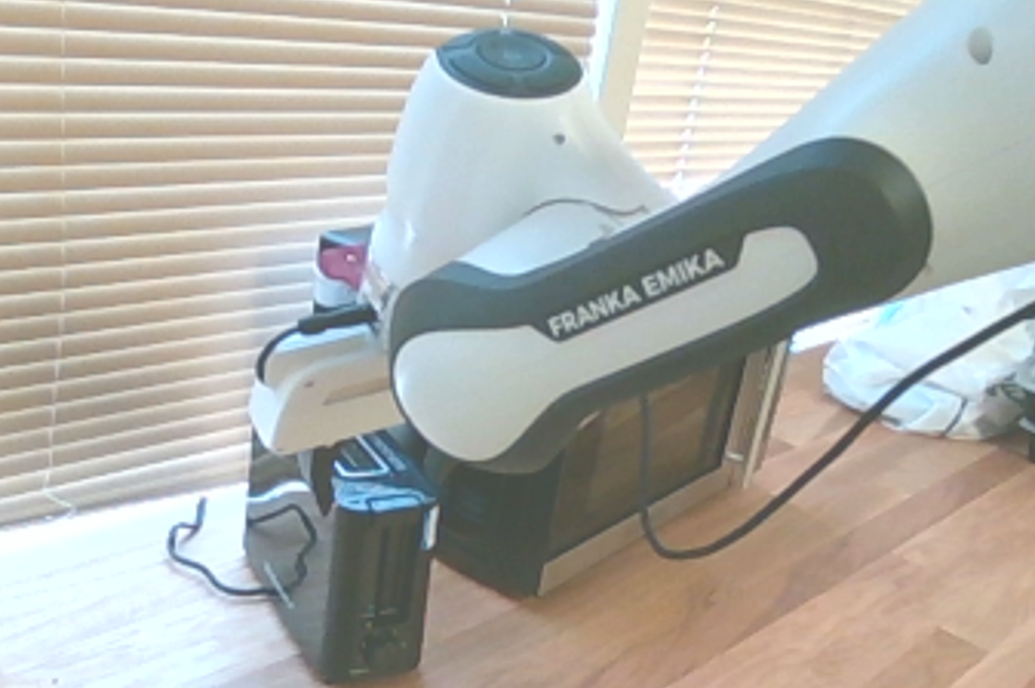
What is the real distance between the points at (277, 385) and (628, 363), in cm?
25.8
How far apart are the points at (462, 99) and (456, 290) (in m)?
0.10
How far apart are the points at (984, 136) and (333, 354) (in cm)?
37.2
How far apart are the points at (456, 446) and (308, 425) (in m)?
0.18
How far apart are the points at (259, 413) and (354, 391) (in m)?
0.06
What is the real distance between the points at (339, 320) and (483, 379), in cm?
17.5
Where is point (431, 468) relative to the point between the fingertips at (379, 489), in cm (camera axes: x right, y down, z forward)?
3.5, -1.5, 1.3
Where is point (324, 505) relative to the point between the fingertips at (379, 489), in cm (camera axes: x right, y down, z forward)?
-3.1, 0.9, -4.2
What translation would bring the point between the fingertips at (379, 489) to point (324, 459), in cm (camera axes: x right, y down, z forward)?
-2.5, -2.0, -8.7
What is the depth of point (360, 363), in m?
0.68
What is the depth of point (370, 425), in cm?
73.3
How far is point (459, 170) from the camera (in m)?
0.58
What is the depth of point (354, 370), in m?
0.68
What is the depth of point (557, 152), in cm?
56.7
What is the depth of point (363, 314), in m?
0.67
